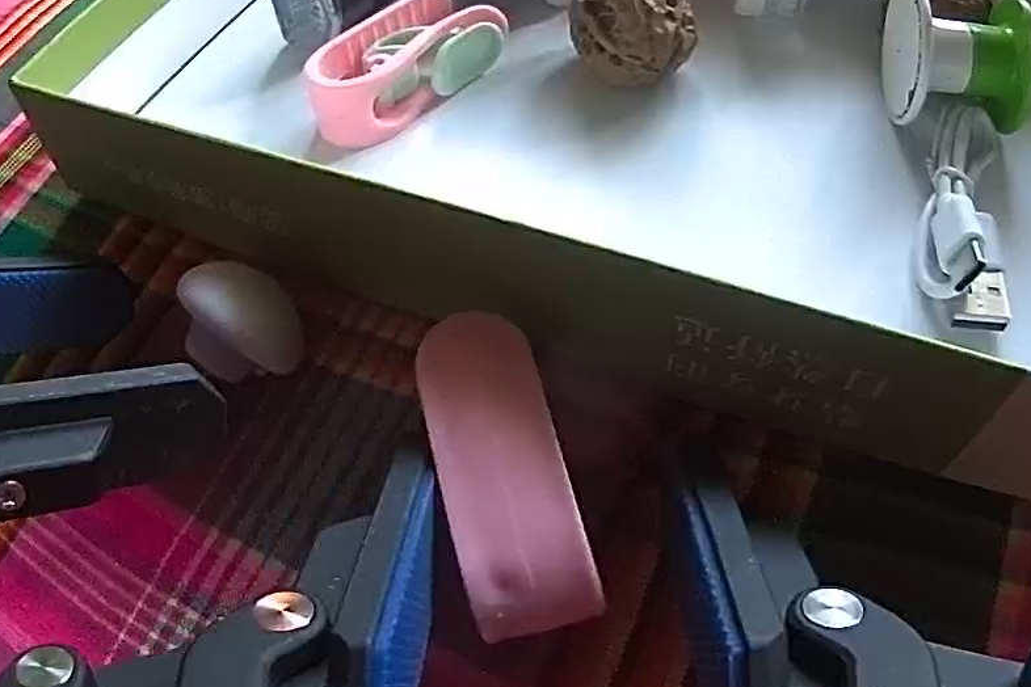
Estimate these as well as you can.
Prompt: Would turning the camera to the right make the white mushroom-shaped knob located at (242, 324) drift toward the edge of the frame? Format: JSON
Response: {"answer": "yes"}

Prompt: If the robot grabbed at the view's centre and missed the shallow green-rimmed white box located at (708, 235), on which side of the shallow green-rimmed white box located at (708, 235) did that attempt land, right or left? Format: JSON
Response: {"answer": "left"}

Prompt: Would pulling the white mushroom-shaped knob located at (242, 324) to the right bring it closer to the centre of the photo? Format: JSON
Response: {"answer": "yes"}

